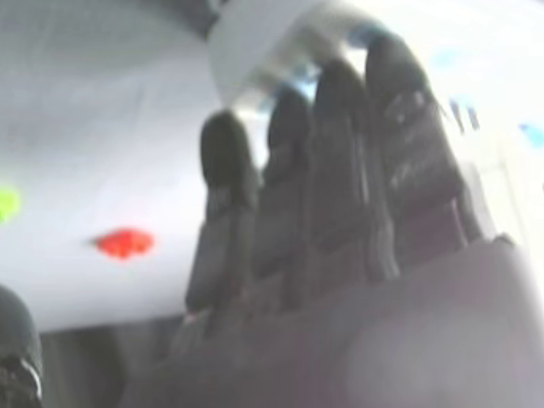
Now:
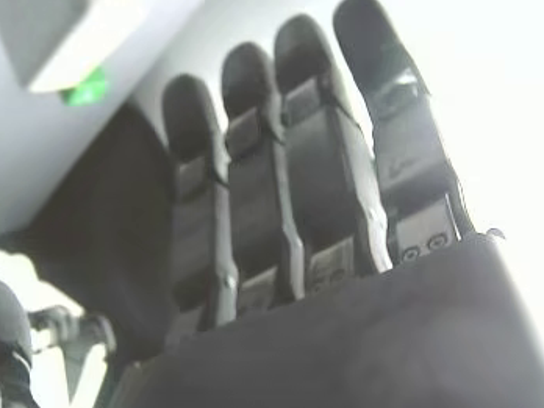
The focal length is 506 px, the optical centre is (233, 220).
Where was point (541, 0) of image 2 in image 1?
out of view
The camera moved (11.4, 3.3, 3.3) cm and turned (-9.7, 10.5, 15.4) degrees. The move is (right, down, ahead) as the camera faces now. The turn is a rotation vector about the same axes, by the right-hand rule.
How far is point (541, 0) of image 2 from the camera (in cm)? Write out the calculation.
Match in image 1: out of view, so can't triangulate
Estimated depth: about 36.5 cm
